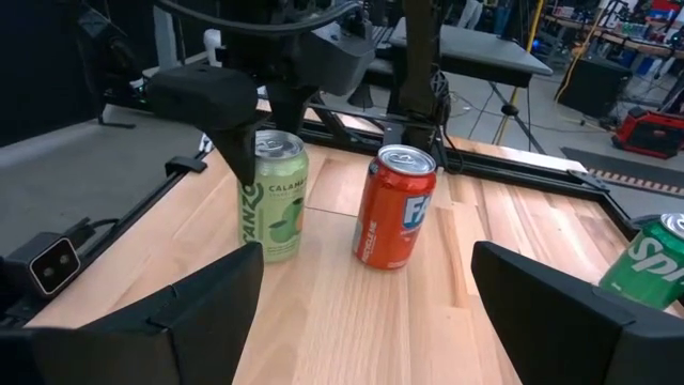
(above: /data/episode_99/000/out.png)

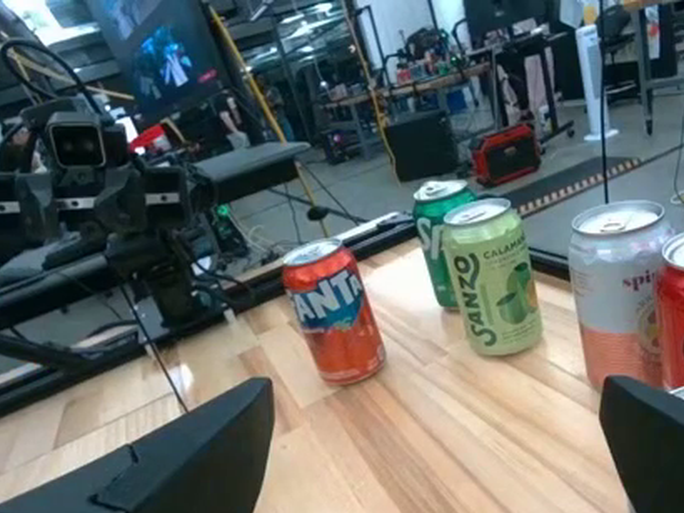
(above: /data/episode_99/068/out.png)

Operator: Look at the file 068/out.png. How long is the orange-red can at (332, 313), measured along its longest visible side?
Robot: Approximately 12.6 cm.
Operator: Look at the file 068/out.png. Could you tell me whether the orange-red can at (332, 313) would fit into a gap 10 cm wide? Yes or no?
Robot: Yes.
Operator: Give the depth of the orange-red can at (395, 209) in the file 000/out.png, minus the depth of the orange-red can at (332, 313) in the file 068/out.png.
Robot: -13.7 cm.
